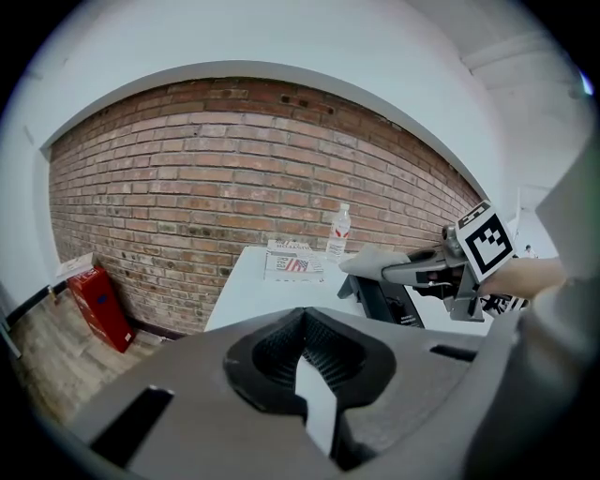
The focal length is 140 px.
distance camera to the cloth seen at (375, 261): 232 mm
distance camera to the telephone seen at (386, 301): 224 mm
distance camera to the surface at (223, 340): 53 mm
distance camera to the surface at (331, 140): 518 mm
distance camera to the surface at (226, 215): 528 mm
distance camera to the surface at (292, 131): 483 mm
